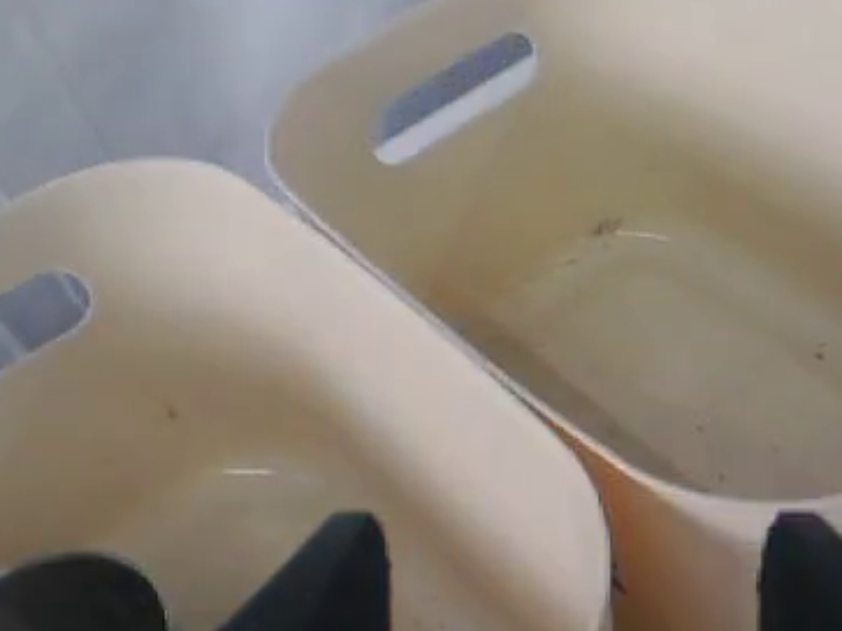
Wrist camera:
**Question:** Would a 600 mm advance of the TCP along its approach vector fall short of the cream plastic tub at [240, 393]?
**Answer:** no

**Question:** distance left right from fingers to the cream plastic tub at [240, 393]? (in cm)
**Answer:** Roughly 12 cm to the left for the cream plastic tub at [240, 393].

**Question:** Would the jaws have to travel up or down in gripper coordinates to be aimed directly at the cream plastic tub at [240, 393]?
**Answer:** To aim directly at the cream plastic tub at [240, 393], the end effector must shift, in its own frame, down.

